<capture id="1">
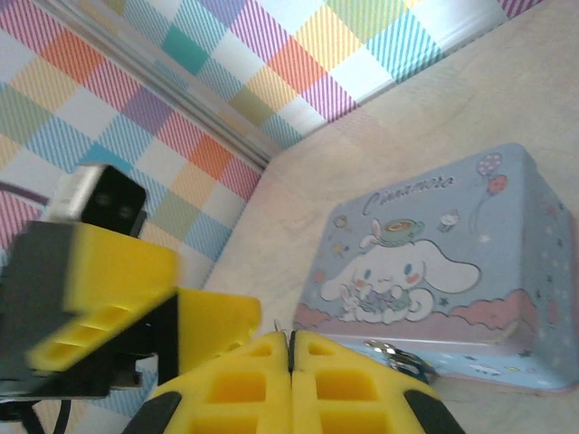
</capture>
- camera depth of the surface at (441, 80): 47cm
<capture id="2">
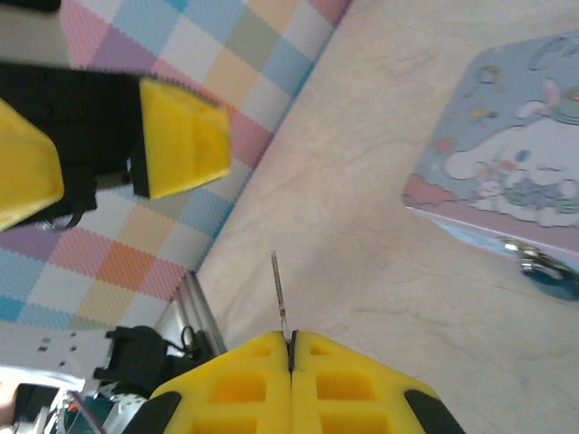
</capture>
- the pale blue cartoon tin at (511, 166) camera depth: 20cm
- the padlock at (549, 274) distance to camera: 20cm
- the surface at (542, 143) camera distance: 19cm
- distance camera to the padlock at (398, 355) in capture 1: 23cm
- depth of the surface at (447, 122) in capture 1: 41cm
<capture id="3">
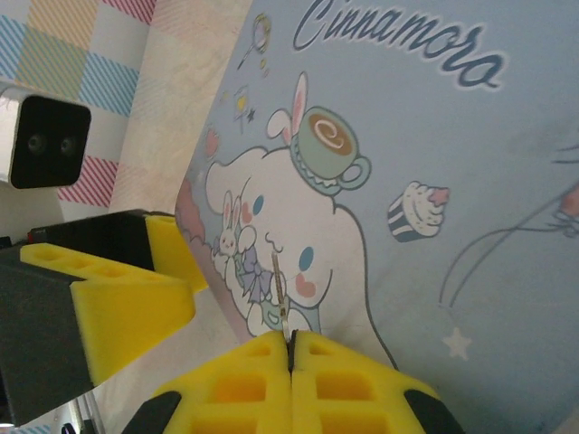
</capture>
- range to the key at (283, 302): 11cm
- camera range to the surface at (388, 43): 10cm
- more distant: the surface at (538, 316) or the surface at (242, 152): the surface at (242, 152)
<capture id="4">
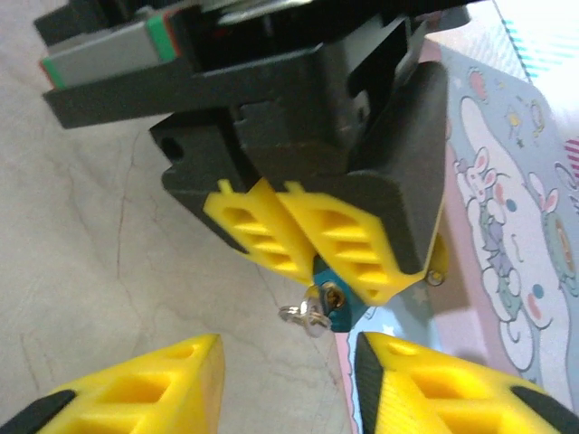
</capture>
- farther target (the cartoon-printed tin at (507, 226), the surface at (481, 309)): the cartoon-printed tin at (507, 226)
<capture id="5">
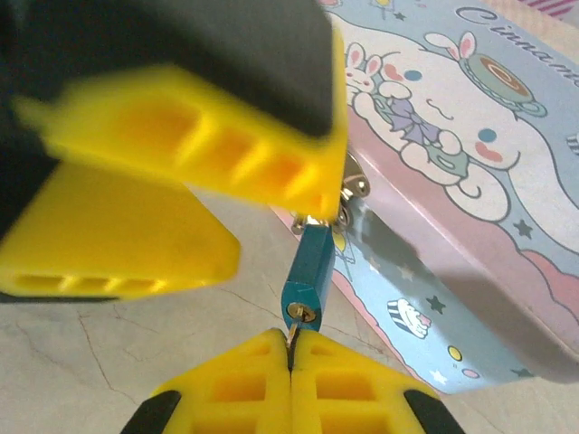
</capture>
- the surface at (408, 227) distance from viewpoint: 10cm
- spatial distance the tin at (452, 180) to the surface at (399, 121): 3cm
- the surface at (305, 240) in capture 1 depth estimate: 51cm
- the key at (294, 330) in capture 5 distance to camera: 9cm
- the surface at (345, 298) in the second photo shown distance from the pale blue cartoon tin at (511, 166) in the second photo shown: 21cm
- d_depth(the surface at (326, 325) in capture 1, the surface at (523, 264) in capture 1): 9cm
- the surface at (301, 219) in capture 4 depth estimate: 7cm
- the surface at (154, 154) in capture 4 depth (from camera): 15cm
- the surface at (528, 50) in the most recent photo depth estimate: 16cm
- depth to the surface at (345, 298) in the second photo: 37cm
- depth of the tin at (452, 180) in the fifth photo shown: 11cm
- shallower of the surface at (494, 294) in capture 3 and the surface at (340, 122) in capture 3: the surface at (494, 294) in capture 3
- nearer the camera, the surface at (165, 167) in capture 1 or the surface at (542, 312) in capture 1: the surface at (542, 312) in capture 1
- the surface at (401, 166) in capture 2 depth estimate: 38cm
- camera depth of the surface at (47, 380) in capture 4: 11cm
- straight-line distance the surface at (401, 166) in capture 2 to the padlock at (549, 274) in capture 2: 20cm
